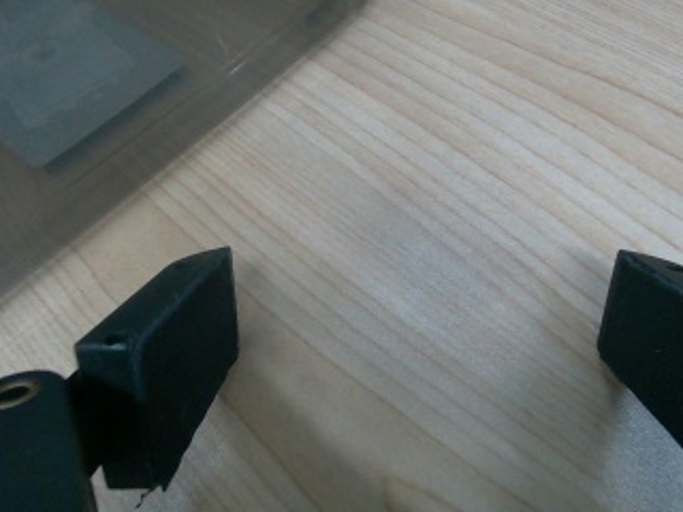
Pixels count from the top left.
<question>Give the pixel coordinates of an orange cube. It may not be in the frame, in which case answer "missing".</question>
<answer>missing</answer>
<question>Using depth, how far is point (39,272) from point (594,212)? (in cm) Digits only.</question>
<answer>13.7</answer>
